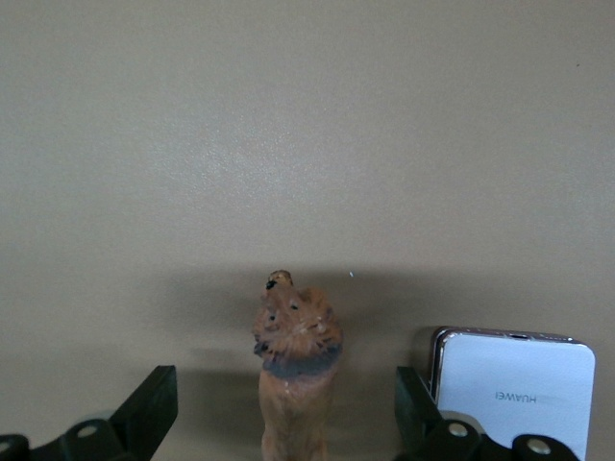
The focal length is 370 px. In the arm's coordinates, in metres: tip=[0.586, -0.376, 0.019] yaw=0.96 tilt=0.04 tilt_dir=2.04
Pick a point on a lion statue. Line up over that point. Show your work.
Lion statue: at (295, 370)
Going straight down, the gripper lands at: (287, 375)
Offset right in the image ≈ 0.005 m
Offset up in the image ≈ 0.016 m
Image right, in the arm's axes = (cos(yaw), sin(yaw)) = (cos(0.96), sin(0.96)) = (0.574, 0.819)
Image up, in the arm's axes = (-sin(yaw), cos(yaw)) = (-0.819, 0.574)
Move = offset right × image right + offset up × image up = 0.005 × (0.574, 0.819) + 0.016 × (-0.819, 0.574) = (-0.010, 0.013) m
New position = tip + move = (0.586, -0.376) + (-0.010, 0.013) = (0.576, -0.363) m
Distance to move = √((-0.010)² + 0.013²) = 0.016 m
Lined up before moving (within 0.02 m)? 0.016 < 0.02, so yes
